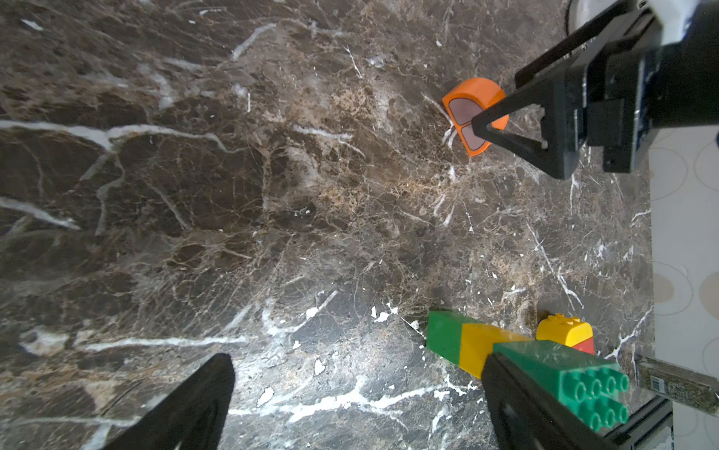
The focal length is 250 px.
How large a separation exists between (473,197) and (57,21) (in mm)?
321

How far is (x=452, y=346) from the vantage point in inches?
8.14

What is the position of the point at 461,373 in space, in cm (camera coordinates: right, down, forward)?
(10.6, 14.0, 25.3)

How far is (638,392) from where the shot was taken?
0.439m

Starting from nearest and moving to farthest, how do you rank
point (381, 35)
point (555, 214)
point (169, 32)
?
point (169, 32)
point (381, 35)
point (555, 214)

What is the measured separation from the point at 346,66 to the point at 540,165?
0.165 m

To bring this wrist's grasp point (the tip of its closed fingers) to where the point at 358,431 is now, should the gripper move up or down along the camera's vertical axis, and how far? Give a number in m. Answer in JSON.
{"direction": "down", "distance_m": 0.105}

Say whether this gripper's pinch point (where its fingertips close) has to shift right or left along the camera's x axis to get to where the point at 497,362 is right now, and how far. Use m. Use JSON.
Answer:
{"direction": "right", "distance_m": 0.049}

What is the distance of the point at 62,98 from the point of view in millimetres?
132

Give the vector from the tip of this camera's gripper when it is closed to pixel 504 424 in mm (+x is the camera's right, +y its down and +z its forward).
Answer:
(49, 11, -12)

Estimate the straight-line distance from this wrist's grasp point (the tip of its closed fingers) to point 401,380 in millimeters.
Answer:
153

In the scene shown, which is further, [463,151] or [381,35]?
[463,151]

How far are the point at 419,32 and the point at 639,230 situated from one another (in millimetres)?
533

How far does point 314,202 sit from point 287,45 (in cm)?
11.0

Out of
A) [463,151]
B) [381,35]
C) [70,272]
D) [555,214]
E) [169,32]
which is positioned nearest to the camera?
[70,272]

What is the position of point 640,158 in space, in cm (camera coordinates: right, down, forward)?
(17.3, -3.8, 15.2)

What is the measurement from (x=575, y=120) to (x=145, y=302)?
26.9cm

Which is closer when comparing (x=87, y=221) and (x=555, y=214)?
(x=87, y=221)

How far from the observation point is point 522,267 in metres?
0.302

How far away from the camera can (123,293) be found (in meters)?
0.141

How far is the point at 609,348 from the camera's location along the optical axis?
396 millimetres

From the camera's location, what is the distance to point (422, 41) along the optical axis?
0.794 ft

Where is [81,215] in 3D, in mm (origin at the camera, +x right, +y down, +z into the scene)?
(-147, -5, 134)

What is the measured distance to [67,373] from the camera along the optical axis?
0.427ft

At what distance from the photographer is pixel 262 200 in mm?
174

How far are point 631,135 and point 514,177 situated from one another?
16.7 centimetres

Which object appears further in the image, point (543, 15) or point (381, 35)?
point (543, 15)
